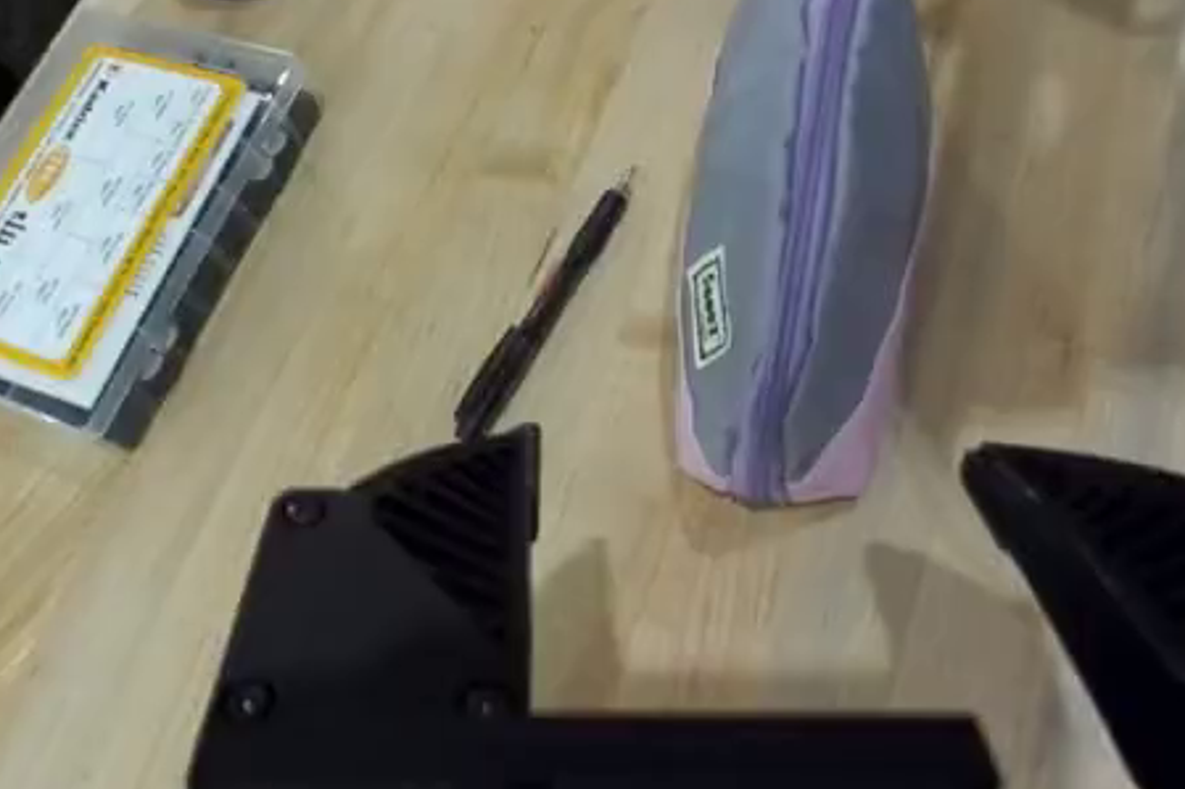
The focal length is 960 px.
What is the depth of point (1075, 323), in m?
0.37
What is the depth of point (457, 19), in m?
0.48
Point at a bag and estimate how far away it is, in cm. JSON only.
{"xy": [814, 143], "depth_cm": 30.7}
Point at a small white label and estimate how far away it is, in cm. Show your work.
Pixel: (708, 288)
Endpoints: (705, 255), (713, 360)
Apparent span = sqrt((713 - 705)^2 + (360 - 255)^2) = 105 px
True span: about 3.6 cm
Distance = focal length * true span / apparent span = 960 * 3.6 / 105 = 32.9 cm
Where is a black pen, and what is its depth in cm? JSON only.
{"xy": [513, 354], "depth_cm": 39.7}
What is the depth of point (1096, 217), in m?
0.38
